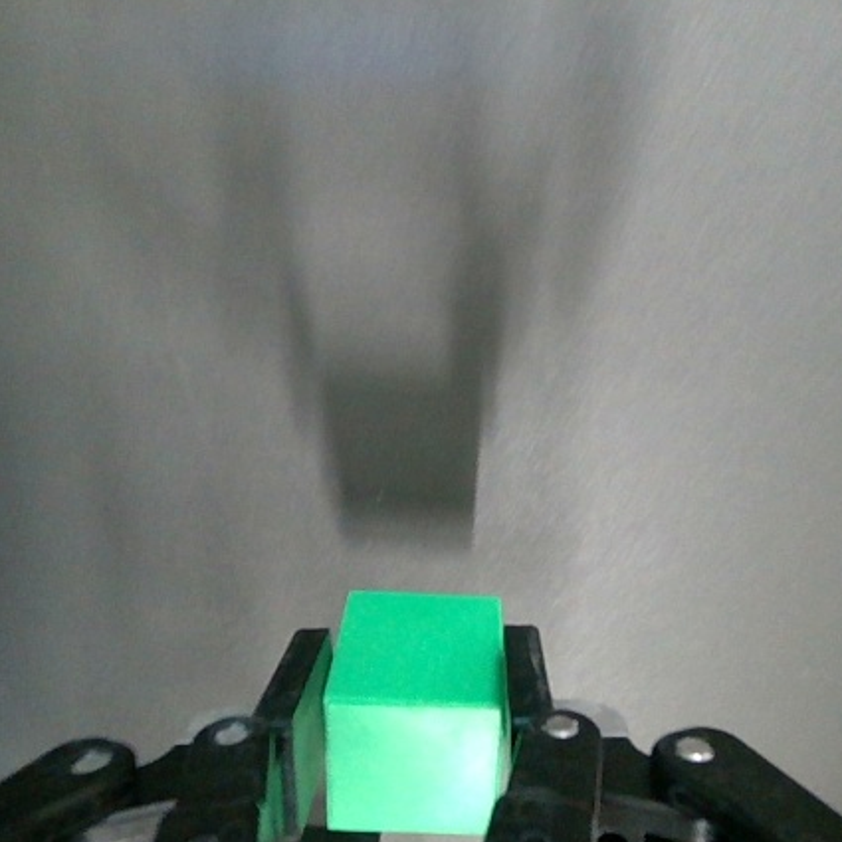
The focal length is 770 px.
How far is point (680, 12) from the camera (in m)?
0.154
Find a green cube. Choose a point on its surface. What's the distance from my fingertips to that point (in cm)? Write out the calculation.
Where the fingertips would meet: pixel (417, 704), depth ≈ 16.4 cm
Green cube: pixel (413, 712), depth ≈ 13.7 cm
Forward = object depth - fingertip depth = 13.7 - 16.4 = -2.7 cm
Right of the fingertips ≈ 0.1 cm
Down from the fingertips ≈ -0.9 cm
Total distance = √(forward² + right² + down²) = √((-2.7)² + 0.1² + (-0.9)²) = 2.8 cm
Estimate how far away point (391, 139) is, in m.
0.166
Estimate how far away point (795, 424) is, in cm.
19.1
